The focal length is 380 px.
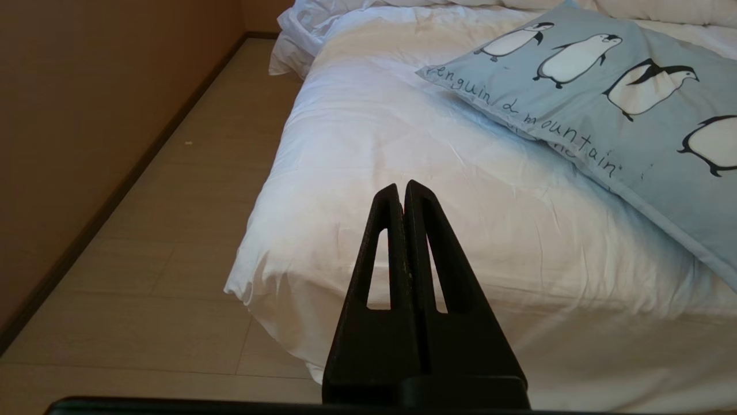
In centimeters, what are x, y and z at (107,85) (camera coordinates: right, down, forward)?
(-88.4, -43.3, 125.4)

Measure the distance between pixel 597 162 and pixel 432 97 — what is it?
0.33 meters

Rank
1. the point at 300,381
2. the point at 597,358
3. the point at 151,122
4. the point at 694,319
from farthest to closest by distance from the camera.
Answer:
the point at 151,122 → the point at 300,381 → the point at 597,358 → the point at 694,319

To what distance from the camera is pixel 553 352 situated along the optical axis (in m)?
0.51

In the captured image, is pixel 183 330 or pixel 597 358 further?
pixel 183 330

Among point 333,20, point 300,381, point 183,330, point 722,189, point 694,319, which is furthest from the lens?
point 333,20

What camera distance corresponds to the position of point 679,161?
425mm

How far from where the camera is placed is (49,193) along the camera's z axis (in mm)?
1056

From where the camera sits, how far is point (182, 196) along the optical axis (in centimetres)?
135.7

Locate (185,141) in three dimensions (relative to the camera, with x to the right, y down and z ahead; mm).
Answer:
(-785, -309, 1601)

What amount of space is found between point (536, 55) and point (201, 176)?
1253mm

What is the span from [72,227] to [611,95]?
1410 mm

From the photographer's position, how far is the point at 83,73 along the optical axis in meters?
1.15

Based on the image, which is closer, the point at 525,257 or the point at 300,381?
the point at 525,257

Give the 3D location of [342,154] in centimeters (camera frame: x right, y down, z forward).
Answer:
(-3.9, -9.0, 57.6)

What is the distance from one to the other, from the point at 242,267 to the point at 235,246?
76.4cm

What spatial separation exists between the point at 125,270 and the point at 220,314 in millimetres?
360

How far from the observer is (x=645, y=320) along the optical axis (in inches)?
18.03

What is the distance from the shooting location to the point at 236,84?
1.99 metres

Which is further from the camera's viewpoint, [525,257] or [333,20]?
[333,20]

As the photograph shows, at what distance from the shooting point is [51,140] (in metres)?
1.05

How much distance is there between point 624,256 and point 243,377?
0.85 m

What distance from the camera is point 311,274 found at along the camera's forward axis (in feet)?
1.49
